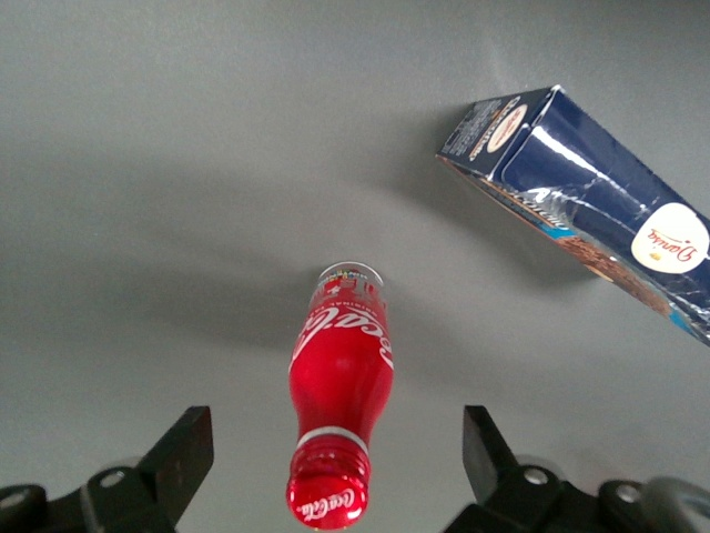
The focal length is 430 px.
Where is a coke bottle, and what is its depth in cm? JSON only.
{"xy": [341, 360], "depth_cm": 19.2}
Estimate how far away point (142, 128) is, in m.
0.280
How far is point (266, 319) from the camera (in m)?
0.323
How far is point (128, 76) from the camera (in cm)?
27.0
